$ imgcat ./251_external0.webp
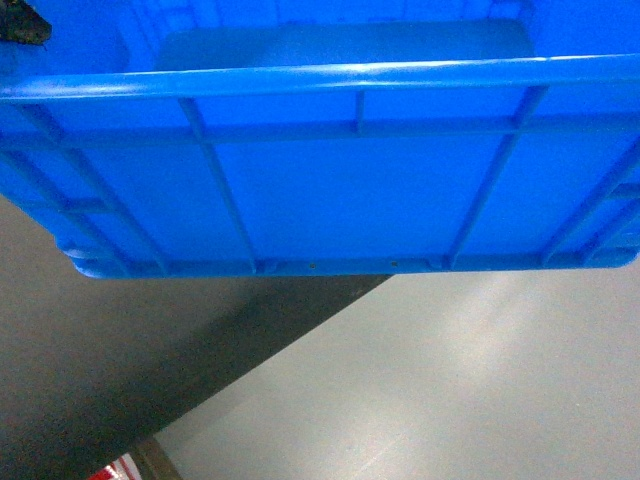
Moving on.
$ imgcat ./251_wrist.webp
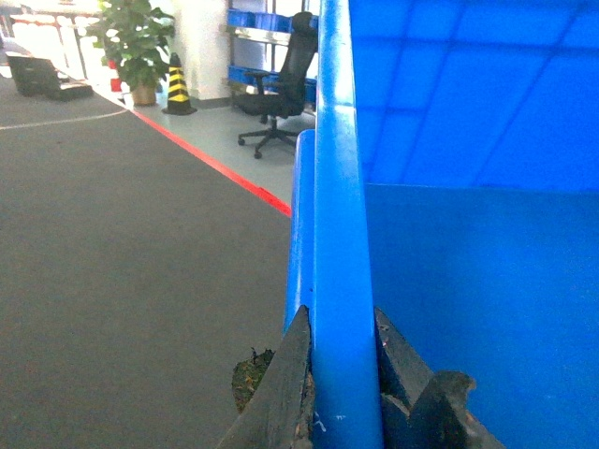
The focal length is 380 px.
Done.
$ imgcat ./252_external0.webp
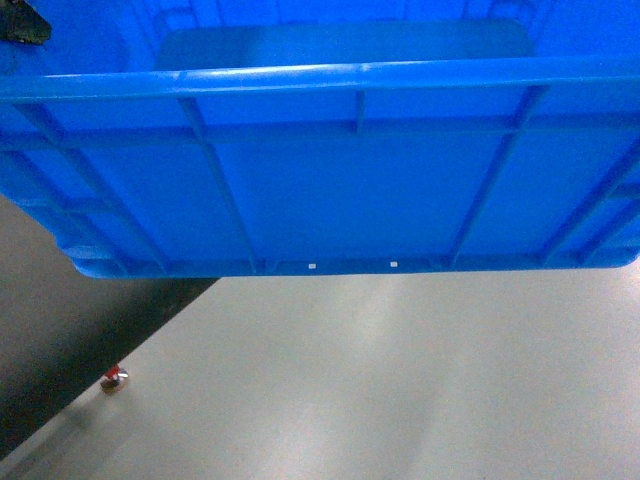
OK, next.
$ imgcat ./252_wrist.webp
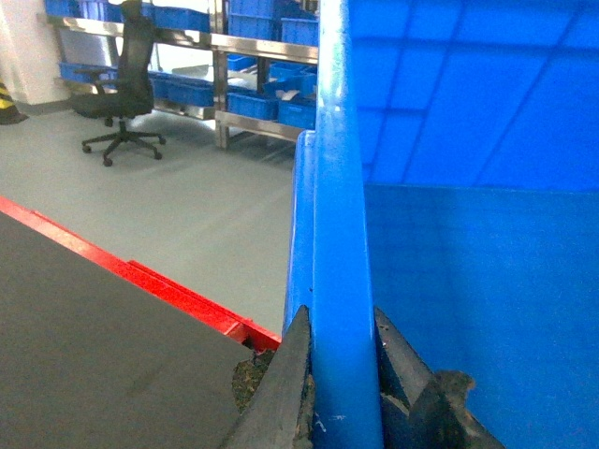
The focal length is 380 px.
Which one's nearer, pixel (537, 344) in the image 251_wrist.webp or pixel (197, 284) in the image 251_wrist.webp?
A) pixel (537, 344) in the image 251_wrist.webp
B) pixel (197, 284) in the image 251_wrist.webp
A
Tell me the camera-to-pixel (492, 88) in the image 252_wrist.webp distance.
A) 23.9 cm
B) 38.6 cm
A
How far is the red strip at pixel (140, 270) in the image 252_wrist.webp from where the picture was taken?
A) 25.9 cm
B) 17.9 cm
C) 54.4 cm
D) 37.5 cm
C
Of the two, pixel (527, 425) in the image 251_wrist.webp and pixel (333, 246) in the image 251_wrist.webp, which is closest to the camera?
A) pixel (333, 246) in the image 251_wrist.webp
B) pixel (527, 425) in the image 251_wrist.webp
A
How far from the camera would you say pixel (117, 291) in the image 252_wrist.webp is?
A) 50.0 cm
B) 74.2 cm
A
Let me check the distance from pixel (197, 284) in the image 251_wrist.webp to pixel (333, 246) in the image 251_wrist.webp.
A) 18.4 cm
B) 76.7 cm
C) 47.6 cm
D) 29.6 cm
C
